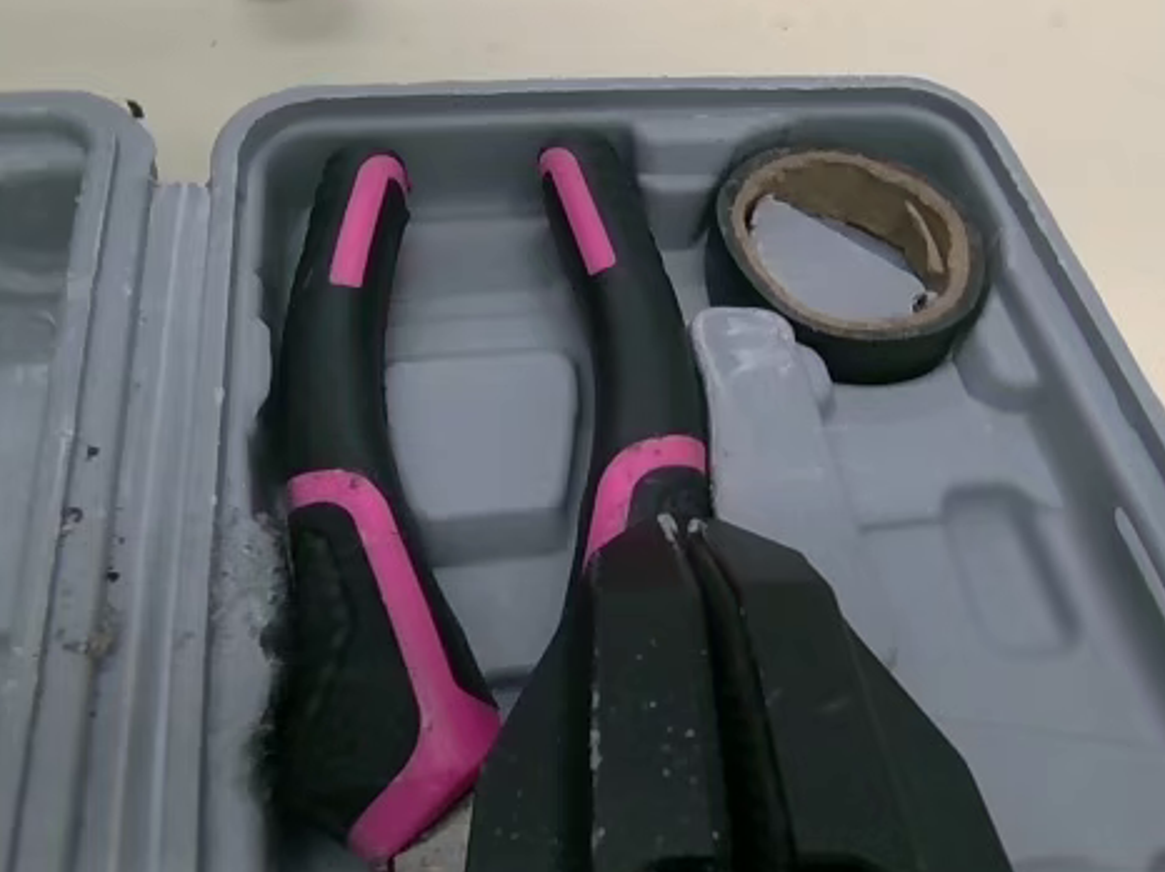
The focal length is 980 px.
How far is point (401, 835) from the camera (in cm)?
9.4
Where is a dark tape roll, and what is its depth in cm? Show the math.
Location: (843, 186)
Endpoints: (726, 183), (963, 331)
Span in pixels = sqrt((963 - 726)^2 + (331 - 183)^2) = 279 px
True span ≈ 4.2 cm
Distance from the camera = focal length * true span / span in pixels = 980 * 4.2 / 279 = 14.8 cm
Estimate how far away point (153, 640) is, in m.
0.101
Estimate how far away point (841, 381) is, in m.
0.139
